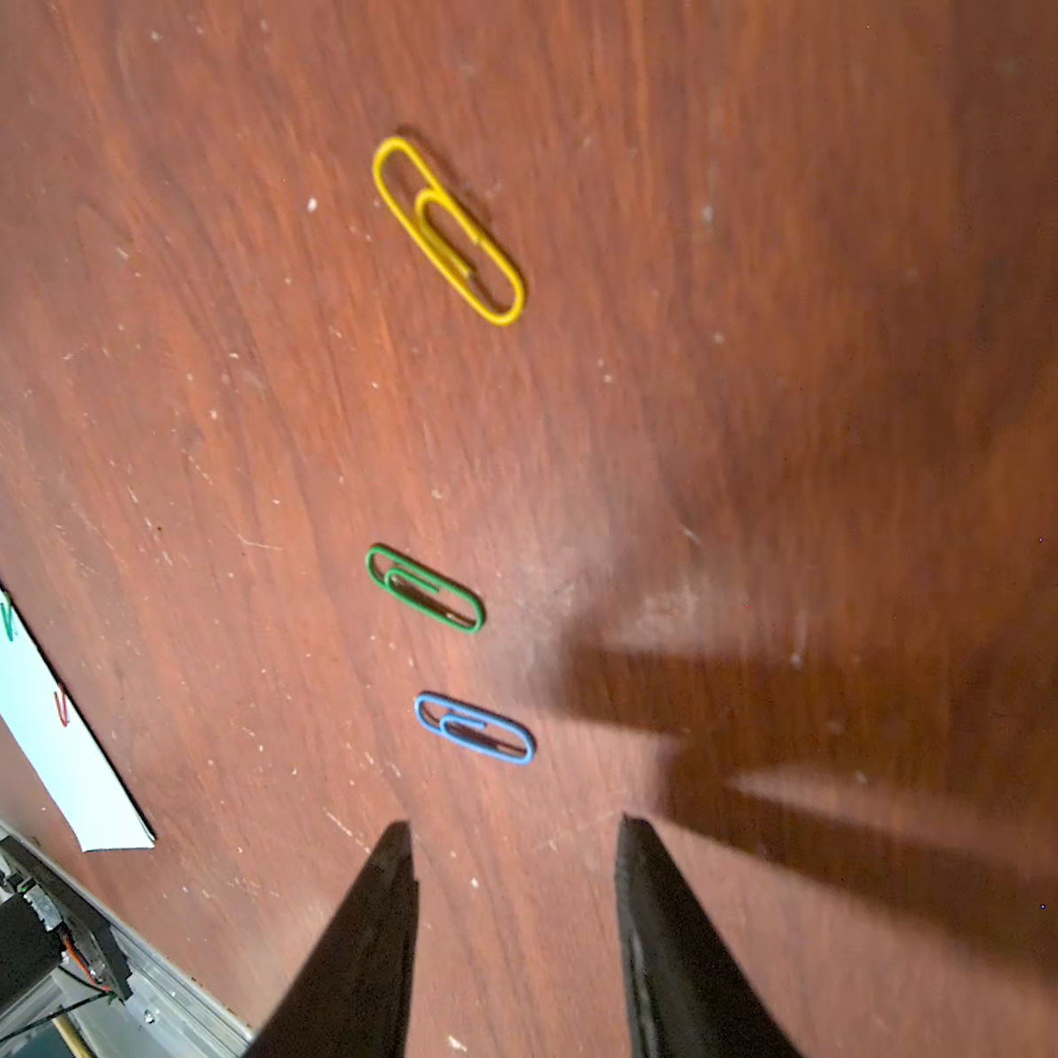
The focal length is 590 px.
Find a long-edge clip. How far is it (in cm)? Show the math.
Position in the image: (455, 266)
Opposite edges: (376, 151), (519, 315)
Size in the image = sqrt((519 - 376)^2 + (315 - 151)^2) = 218 px
Actual size: about 3.0 cm
Depth = focal length * actual size / size in the image = 590 * 3.0 / 218 = 8.1 cm
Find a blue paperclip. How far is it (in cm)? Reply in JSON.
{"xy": [466, 721], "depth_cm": 11.6}
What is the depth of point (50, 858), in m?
0.445
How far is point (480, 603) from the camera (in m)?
0.104
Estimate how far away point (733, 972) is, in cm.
6.3
